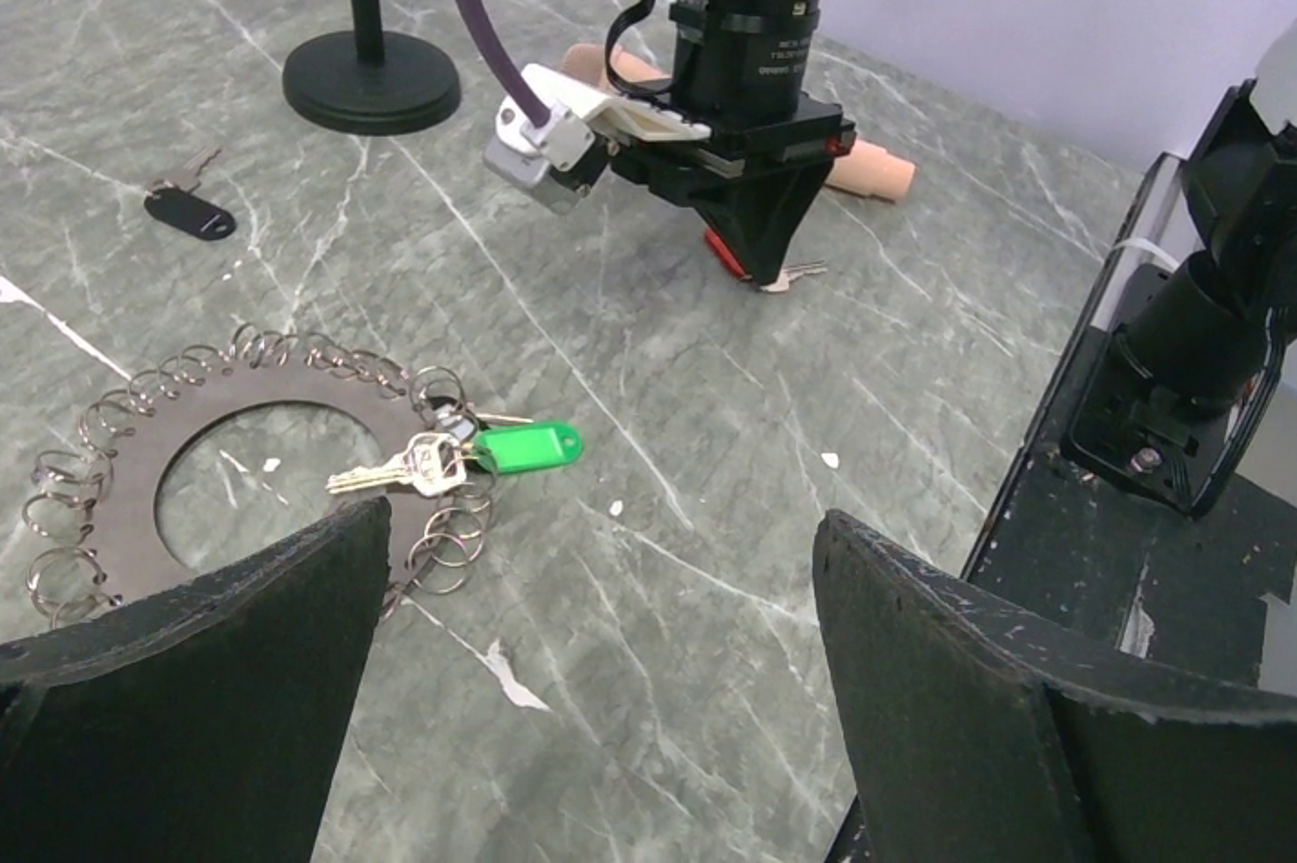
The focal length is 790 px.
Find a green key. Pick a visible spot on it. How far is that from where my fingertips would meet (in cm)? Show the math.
Where the fingertips would meet: at (597, 523), depth ≈ 14.9 cm
Green key: at (538, 445), depth ≈ 34.0 cm
Ahead = object depth - fingertip depth = 34.0 - 14.9 = 19.1 cm
Right of the fingertips ≈ -3.4 cm
Down from the fingertips ≈ -1.1 cm
Total distance = √(ahead² + right² + down²) = √(19.1² + (-3.4)² + (-1.1)²) = 19.4 cm
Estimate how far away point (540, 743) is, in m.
0.267
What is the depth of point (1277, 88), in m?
0.321
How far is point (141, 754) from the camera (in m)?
0.074
